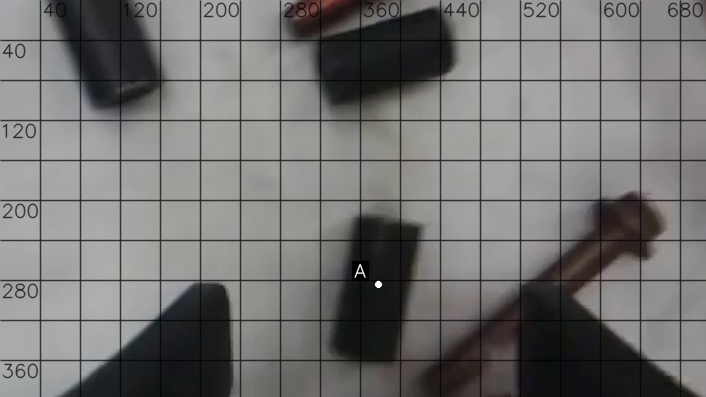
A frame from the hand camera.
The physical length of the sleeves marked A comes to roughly 4 cm.
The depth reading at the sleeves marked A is 17 cm.
